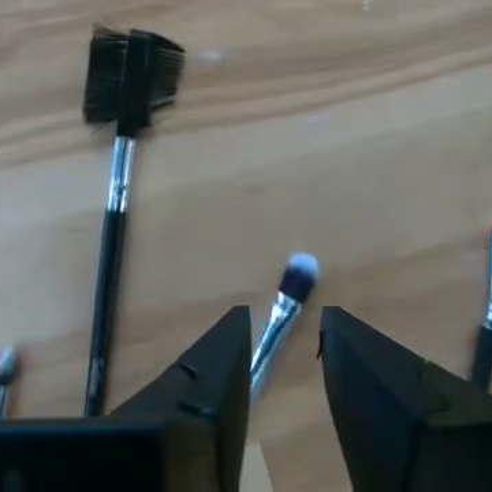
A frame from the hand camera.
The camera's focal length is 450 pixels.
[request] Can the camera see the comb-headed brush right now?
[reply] yes
